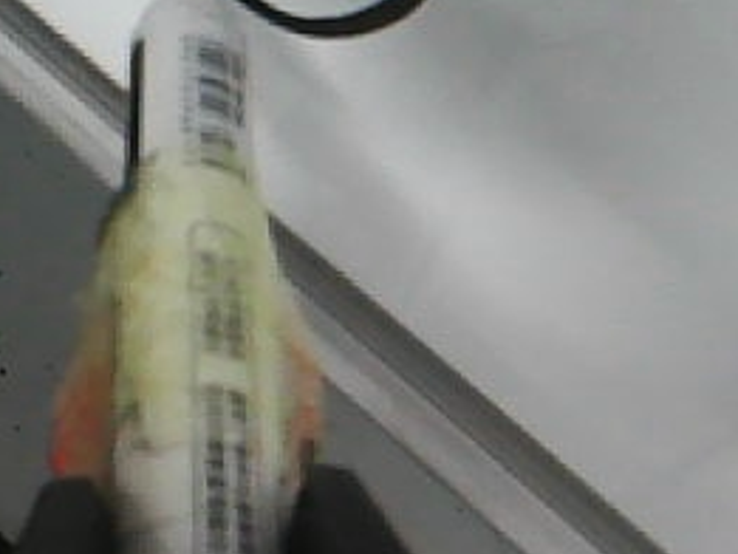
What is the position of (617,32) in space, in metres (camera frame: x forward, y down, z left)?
(0.152, -0.026, -0.027)

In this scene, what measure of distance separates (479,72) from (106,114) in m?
0.077

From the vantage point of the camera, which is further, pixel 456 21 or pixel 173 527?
pixel 456 21

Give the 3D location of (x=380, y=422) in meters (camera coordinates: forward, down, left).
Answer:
(0.220, 0.023, -0.002)

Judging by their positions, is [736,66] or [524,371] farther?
[524,371]

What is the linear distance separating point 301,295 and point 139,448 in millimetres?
106

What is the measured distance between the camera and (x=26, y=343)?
106.9cm

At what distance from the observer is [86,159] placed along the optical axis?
0.748 feet

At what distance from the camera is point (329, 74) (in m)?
0.186

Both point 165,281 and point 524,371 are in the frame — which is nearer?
point 165,281

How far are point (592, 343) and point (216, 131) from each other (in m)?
0.067

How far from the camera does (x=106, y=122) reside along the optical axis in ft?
0.729

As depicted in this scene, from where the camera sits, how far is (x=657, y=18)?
148 mm

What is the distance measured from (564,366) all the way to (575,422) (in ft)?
0.037

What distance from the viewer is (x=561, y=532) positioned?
0.213 meters

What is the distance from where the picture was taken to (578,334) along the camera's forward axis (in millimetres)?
189

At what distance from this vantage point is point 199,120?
0.145 meters

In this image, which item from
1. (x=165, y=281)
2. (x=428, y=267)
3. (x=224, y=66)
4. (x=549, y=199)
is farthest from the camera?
(x=428, y=267)

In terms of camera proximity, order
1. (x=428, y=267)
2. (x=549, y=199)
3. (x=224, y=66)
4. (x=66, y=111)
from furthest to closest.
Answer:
(x=66, y=111), (x=428, y=267), (x=549, y=199), (x=224, y=66)

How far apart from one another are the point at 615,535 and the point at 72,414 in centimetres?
10.3

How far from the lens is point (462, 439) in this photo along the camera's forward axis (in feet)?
0.705

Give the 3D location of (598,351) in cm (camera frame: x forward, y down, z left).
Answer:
(18.8, 1.0, -3.0)

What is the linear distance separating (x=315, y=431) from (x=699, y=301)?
6.1cm
